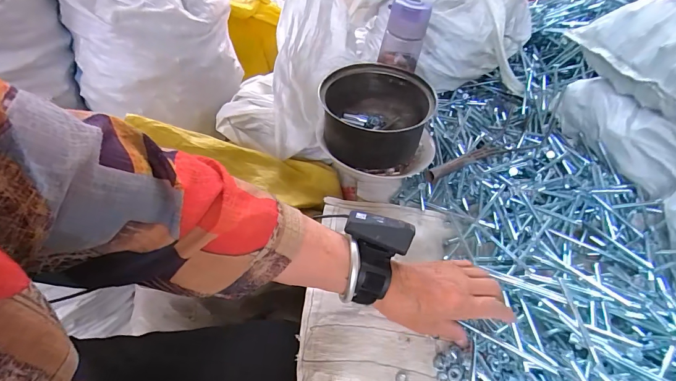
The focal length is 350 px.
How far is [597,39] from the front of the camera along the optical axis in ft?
2.360

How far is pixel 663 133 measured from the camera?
557 millimetres

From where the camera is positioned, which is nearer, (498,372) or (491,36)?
(498,372)

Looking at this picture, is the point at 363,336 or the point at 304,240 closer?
the point at 304,240

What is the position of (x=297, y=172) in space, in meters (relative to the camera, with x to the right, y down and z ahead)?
(-0.071, -0.031, 0.618)

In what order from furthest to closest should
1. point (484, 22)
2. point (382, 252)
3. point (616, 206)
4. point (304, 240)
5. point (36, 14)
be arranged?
point (484, 22), point (616, 206), point (36, 14), point (382, 252), point (304, 240)

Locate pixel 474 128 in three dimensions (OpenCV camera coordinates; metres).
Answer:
(0.280, -0.127, 0.716)

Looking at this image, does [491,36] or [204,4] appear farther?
[491,36]

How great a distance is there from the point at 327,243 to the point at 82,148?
0.722 ft

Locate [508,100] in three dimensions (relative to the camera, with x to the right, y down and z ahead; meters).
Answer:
(0.415, -0.219, 0.853)

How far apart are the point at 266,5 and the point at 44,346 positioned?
0.840 meters

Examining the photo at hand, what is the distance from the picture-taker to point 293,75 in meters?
0.608

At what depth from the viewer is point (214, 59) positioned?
1.970ft

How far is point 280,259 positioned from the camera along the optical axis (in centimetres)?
33.7

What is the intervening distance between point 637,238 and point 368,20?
0.665m

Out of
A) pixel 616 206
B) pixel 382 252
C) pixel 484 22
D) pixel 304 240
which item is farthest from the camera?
pixel 484 22

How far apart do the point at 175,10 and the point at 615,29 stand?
2.651 feet

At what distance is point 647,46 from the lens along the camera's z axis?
0.578 metres

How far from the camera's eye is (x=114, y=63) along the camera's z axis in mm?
520

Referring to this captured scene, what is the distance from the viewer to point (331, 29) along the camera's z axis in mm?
631

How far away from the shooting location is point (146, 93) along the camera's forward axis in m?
0.567

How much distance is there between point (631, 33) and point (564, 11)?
0.377 m

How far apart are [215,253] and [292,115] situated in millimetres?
345
